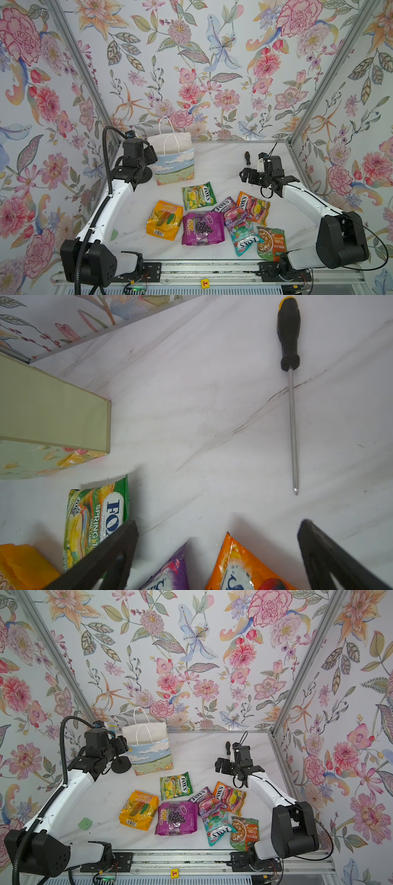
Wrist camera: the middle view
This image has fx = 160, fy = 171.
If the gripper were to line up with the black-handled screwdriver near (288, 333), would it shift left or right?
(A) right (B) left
A
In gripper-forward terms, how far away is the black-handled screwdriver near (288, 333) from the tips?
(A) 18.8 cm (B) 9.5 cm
A
